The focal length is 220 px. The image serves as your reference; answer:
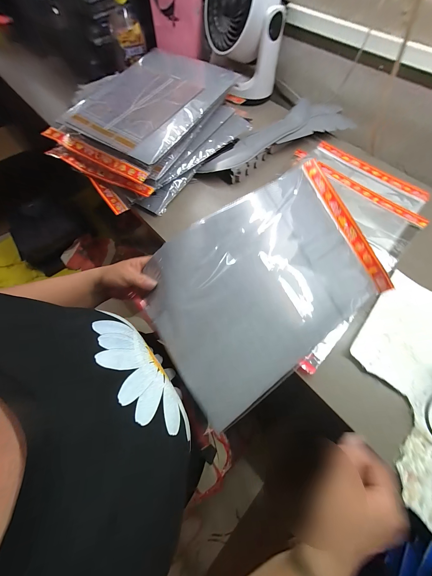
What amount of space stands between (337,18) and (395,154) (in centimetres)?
41.2

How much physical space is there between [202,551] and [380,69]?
167.2 cm

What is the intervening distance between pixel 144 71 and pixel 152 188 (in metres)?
0.406

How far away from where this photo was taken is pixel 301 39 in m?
0.666

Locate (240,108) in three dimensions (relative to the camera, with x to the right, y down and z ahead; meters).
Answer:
(0.075, -0.546, 0.654)

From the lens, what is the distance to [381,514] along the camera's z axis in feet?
0.733

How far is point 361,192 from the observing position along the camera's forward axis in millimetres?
546

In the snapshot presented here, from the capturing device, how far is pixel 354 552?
216 millimetres

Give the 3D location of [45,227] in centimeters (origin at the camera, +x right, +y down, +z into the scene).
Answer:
(-108.4, -38.9, 140.1)

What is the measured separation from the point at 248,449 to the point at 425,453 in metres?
0.594

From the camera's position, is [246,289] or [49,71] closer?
[246,289]

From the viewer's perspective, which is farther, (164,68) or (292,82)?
(292,82)

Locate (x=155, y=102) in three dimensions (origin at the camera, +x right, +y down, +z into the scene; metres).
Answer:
(-0.149, -0.463, 0.539)

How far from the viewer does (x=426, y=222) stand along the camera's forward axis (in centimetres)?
49.9

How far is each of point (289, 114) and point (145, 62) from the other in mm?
432

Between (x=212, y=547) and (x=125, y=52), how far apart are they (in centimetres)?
171.2

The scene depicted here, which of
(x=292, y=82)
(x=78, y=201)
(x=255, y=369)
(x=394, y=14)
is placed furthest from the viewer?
(x=78, y=201)

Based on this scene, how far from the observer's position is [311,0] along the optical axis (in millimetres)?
584

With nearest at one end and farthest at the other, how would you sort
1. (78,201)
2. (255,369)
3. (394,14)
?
(255,369), (394,14), (78,201)

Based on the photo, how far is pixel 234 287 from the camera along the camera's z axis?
0.340m

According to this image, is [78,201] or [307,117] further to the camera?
[78,201]

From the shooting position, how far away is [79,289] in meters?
0.378

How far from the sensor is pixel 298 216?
0.394 meters
